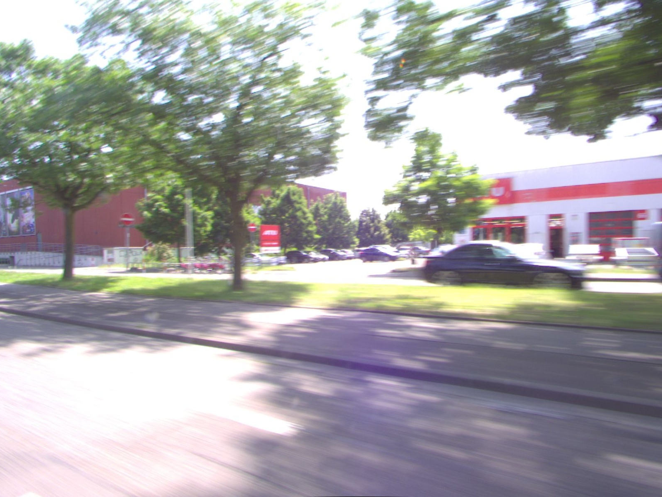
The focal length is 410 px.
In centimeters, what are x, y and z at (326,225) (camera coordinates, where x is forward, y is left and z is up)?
(5873, 54, 313)

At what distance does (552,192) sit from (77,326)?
3134 centimetres

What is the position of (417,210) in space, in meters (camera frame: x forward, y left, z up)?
(20.05, -4.31, 1.83)

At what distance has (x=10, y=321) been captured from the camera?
1044cm

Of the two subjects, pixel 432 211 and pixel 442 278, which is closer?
pixel 442 278

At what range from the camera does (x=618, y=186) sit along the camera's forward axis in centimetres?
2786

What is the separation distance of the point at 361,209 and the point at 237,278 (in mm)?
58179

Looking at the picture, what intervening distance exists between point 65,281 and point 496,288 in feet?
61.0

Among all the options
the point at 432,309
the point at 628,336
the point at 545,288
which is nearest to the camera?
the point at 628,336

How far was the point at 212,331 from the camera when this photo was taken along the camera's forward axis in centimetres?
767

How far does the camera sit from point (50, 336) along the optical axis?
8.22 meters

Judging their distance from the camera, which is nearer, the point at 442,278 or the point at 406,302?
the point at 406,302

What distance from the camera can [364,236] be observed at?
226 ft

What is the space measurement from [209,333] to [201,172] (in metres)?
7.42

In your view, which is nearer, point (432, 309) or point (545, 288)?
point (432, 309)

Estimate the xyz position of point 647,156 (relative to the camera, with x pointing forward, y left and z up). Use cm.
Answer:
(2683, -2182, 609)

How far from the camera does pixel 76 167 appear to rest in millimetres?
18009

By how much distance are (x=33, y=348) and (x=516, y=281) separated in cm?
1071

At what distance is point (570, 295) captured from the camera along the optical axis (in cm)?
910

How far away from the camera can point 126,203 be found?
151 ft

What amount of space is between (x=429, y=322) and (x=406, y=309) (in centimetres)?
104

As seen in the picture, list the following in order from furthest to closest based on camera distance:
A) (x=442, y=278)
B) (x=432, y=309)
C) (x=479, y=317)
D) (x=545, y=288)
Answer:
1. (x=442, y=278)
2. (x=545, y=288)
3. (x=432, y=309)
4. (x=479, y=317)

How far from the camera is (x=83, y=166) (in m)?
17.7
